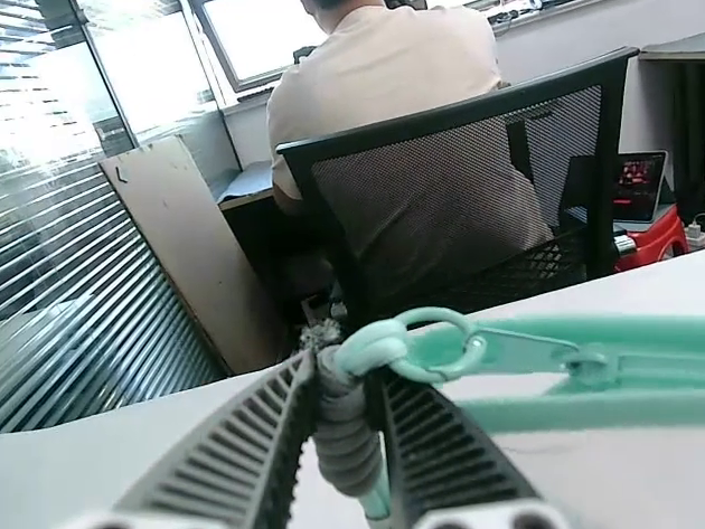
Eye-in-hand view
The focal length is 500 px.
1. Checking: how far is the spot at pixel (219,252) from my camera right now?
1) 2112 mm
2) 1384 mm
2
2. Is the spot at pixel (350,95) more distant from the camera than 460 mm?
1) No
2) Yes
2
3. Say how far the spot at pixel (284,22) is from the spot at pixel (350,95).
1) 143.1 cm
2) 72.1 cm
1
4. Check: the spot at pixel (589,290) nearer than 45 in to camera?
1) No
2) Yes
2
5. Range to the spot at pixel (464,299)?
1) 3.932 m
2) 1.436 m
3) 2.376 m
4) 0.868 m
4
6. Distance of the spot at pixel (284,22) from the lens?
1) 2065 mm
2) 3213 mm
1
